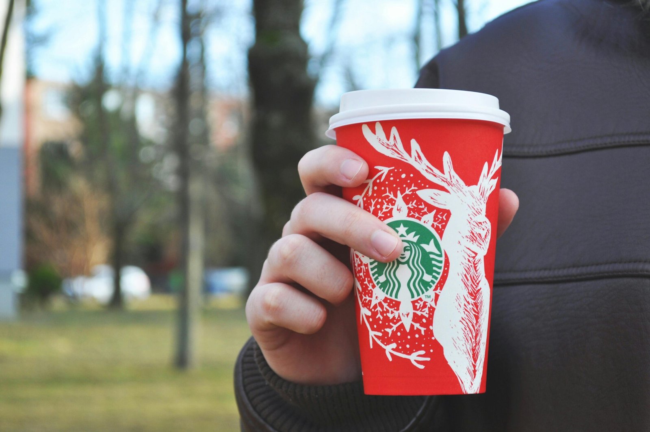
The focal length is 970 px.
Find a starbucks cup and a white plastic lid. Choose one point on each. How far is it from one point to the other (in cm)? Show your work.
Starbucks cup: at (432, 231), depth ≈ 48.5 cm
White plastic lid: at (416, 107), depth ≈ 48.1 cm
Difference across the image ≈ 6.3 cm
Depth difference = 48.5 - 48.1 = 0.4 cm
Distance = √(difference across the image² + depth difference²) = √(6.3² + 0.4²) = 6.3 cm
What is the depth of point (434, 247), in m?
0.49
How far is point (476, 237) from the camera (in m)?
0.49
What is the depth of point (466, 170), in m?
0.49
